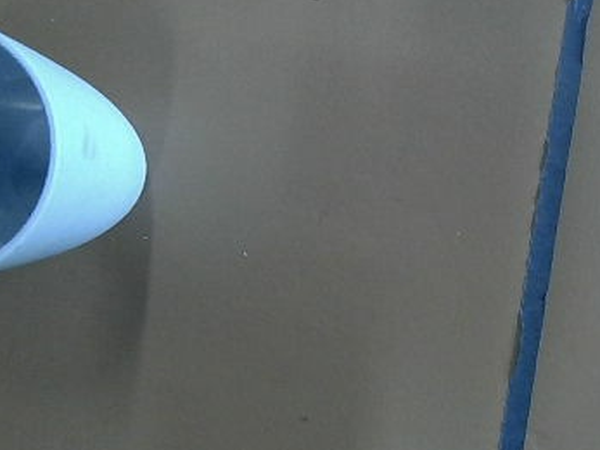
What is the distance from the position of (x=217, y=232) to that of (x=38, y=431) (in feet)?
0.376

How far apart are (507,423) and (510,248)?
0.073 metres

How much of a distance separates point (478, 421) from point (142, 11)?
224 millimetres

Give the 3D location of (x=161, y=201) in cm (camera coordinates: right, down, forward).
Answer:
(-5.8, -1.0, 35.0)

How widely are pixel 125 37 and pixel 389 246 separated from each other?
144mm

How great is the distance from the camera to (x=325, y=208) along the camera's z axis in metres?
0.338

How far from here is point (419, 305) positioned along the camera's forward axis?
1.087 feet

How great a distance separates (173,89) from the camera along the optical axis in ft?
1.142

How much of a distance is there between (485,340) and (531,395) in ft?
0.098

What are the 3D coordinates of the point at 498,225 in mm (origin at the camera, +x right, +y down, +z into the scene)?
(82, 0, 325)

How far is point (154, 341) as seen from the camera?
1.151 ft

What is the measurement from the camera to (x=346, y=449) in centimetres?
33.8

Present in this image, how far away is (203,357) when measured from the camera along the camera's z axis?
13.68 inches

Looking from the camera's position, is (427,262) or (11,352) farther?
(11,352)

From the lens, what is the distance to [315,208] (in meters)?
0.338

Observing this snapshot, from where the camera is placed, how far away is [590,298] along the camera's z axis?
0.319 metres

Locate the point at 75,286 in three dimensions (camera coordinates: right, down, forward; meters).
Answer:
(-0.095, 0.026, 0.357)

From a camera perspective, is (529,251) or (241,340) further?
(241,340)

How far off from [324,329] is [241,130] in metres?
0.091

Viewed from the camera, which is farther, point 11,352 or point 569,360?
point 11,352

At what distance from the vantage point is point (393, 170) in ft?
1.091
